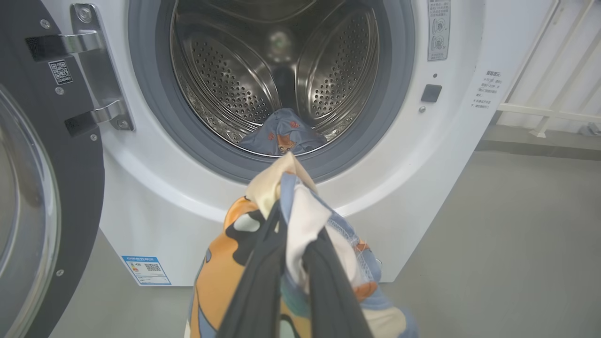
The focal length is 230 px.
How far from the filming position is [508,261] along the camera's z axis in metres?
0.595

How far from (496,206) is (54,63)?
1119mm

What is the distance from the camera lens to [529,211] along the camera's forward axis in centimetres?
77.7

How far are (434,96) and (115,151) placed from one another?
1.365 ft

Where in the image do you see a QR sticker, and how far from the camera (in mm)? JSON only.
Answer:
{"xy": [60, 72], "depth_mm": 183}

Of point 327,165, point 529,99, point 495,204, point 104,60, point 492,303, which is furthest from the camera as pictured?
point 529,99

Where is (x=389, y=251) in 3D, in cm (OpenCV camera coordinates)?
(17.7, 17.1, 44.6)

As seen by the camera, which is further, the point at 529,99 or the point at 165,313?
the point at 529,99

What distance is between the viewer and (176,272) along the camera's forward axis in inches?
17.04

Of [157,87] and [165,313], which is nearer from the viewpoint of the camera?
[157,87]

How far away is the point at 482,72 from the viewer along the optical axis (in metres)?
0.257

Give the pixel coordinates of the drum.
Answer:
(225, 71)

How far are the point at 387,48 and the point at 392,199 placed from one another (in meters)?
0.221

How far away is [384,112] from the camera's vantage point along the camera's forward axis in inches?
11.72

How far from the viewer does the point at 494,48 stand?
24.2cm

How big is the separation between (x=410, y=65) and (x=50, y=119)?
36.0 centimetres

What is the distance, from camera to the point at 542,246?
64.2 cm

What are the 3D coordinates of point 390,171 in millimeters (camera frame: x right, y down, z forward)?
(138, 10, 348)

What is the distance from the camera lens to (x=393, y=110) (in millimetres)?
295

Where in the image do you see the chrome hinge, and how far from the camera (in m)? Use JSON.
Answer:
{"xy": [93, 71], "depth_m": 0.225}
